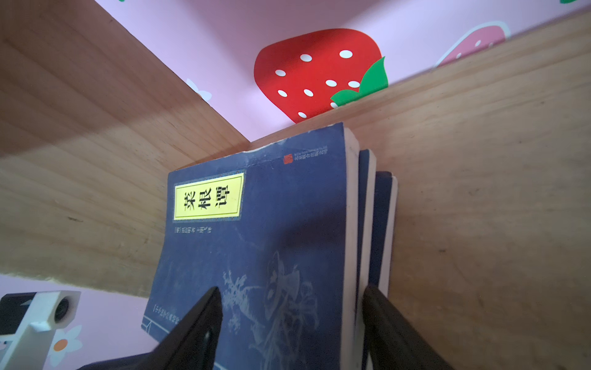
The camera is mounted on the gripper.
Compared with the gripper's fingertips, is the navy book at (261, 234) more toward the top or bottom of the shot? top
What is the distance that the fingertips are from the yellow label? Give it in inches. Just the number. 4.0
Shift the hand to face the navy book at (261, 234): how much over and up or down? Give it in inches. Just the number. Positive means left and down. (0.8, -0.2)
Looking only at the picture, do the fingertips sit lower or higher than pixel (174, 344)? higher
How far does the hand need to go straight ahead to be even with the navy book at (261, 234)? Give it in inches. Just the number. 1.4
